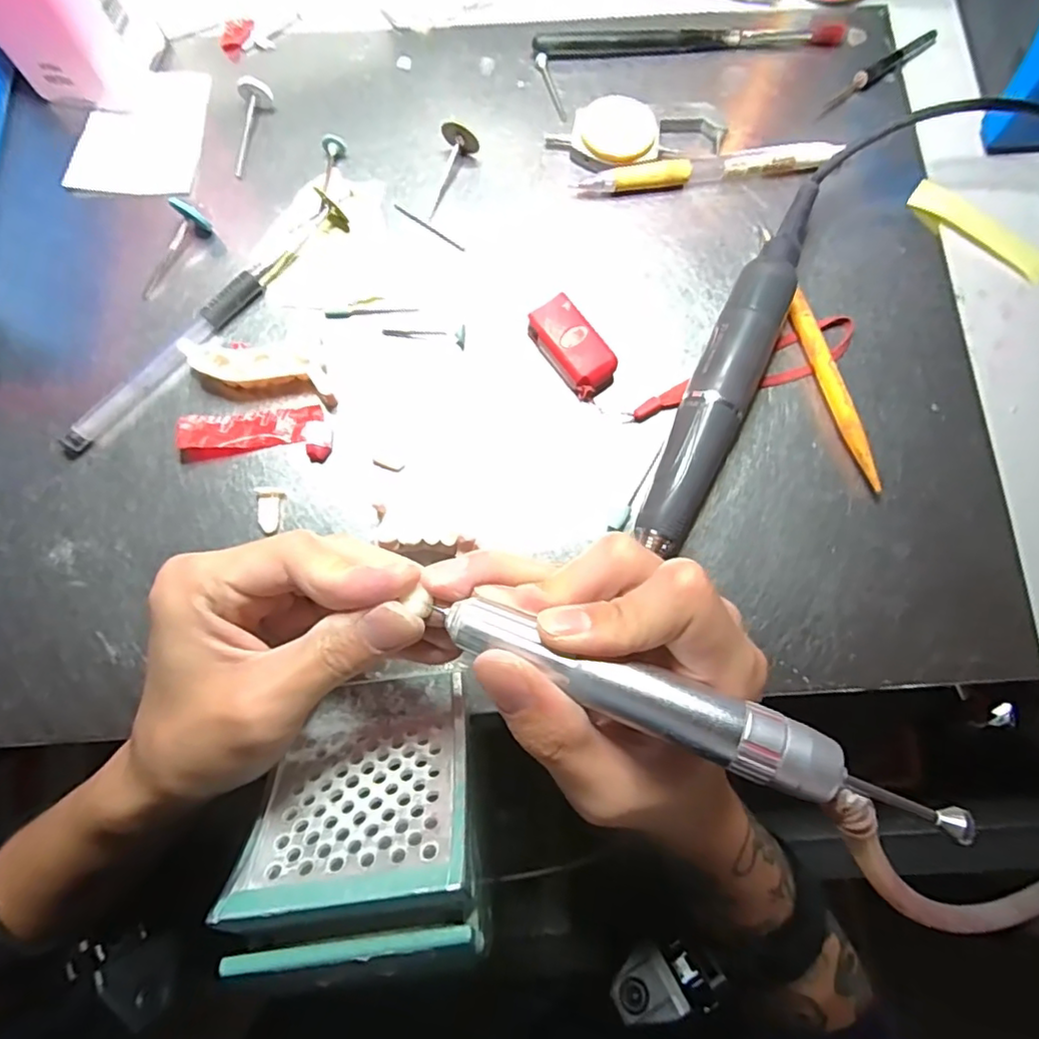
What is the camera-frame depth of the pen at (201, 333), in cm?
26.7
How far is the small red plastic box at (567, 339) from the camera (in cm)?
26.6
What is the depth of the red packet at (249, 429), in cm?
25.9
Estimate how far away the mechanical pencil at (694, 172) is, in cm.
29.2
